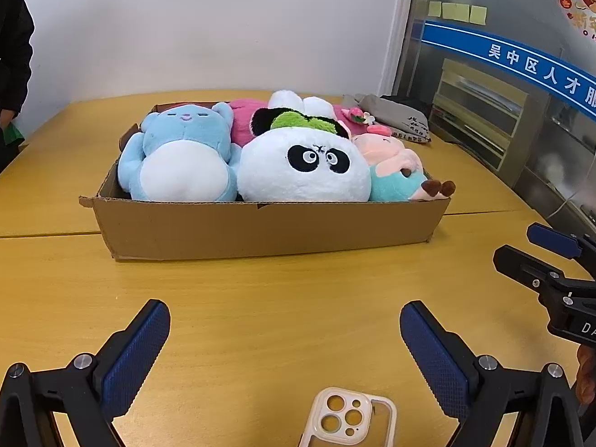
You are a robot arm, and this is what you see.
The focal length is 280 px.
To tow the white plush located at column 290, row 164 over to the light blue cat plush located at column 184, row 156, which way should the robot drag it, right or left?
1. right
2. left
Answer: 2
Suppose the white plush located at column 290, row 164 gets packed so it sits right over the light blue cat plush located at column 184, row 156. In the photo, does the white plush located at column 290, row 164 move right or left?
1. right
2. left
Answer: 2
